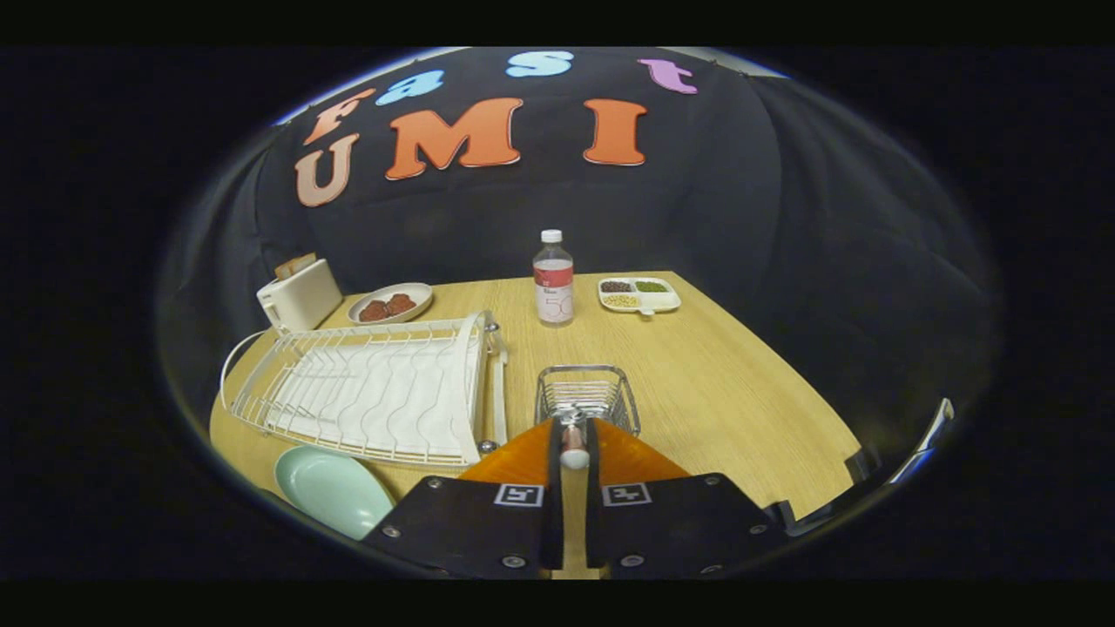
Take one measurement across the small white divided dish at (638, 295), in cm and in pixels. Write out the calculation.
Actual size ≈ 16.2 cm
Edges: (598, 296), (679, 296)
Size in pixels = 679 − 598 = 81 px
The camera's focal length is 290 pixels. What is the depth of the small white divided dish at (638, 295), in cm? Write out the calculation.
Depth = focal length × actual size ÷ size in pixels = 290 × 16.2 ÷ 81 = 58.0 cm
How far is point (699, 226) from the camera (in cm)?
68.9
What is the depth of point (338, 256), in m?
0.637
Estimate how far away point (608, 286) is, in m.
0.595
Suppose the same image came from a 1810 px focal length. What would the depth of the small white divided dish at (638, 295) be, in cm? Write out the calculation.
Depth = focal length × actual size ÷ size in pixels = 1810 × 16.2 ÷ 81 = 362.0 cm
